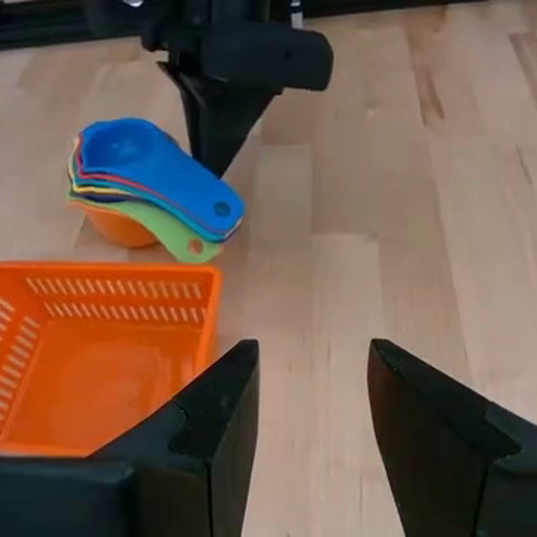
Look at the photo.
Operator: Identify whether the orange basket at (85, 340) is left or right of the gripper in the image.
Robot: left
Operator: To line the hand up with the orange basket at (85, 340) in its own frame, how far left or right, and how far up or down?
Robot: 13.5 centimeters left, 10.1 centimeters down
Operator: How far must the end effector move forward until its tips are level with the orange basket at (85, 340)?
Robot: about 19.8 centimeters
